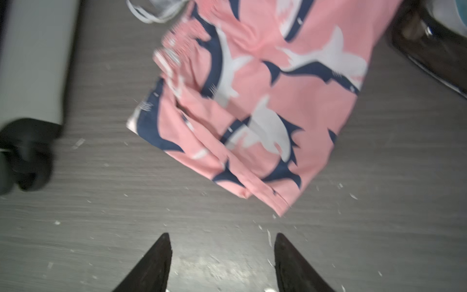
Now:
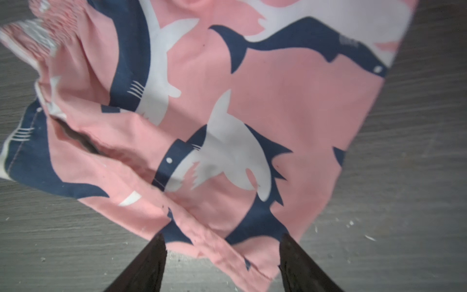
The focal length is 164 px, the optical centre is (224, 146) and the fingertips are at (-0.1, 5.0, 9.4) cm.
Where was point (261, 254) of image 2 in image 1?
[283, 187]
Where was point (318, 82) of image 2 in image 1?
[321, 95]
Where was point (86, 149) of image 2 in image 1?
[186, 117]
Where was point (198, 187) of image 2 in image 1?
[245, 149]
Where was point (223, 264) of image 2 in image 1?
[258, 191]
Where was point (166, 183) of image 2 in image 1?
[227, 144]
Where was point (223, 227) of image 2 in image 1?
[259, 173]
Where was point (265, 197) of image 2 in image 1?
[285, 159]
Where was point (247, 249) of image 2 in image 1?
[274, 185]
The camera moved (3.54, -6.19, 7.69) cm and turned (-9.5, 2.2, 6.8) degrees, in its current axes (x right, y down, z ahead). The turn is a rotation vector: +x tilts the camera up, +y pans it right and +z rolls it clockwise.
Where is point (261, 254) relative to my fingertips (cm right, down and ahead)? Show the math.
Match in image 1: (283, 187)
Lens distortion: small
With the camera's turn undone = (283, 187) rotated by (9.5, -2.2, -6.8) degrees = (277, 152)
Parallax in y = 152 - 254 = -102 px
Pixels from centre = 152 - 146 = 6 px
Depth = (focal length * move down - pixels from centre * move ahead) / parallax = (164 * (-6.19) - 6 * 7.69) / (-102) = (-1015.16 - 46.14) / (-102) = -1061.3 / (-102) = 10.4 cm
Right of the camera: about 2.4 cm
Down from the camera: about 6.4 cm
Offset = (right, down, depth) - fingertips = (2.4, 6.4, 10.4) - (-0.1, 5.0, 9.4) = (2.5, 1.4, 1.0) cm
Would the fingertips close on that exact spot? maybe
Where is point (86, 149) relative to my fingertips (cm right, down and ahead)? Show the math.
Match in image 1: (186, 117)
Lens distortion: small
With the camera's turn undone = (186, 117) rotated by (9.5, -2.2, -6.8) degrees = (173, 93)
Parallax in x = 173 - 86 = 87 px
Pixels from centre = 173 - 224 = -51 px
Depth = (focal length * move right - pixels from centre * move ahead) / parallax = (164 * 3.54 - (-51) * 7.69) / 87 = (580.56 - (-392.19)) / 87 = 972.75 / 87 = 11.2 cm
Right of the camera = (x - centre x) * depth / focal length = (86 - 224) * 11.2 / 164 = -9.4 cm
Down from the camera = (y - centre y) * depth / focal length = (149 - 146) * 11.2 / 164 = 0.2 cm
Offset = (right, down, depth) - fingertips = (-9.4, 0.2, 11.2) - (-0.1, 5.0, 9.4) = (-9.3, -4.8, 1.8) cm
Would the fingertips close on that exact spot? no
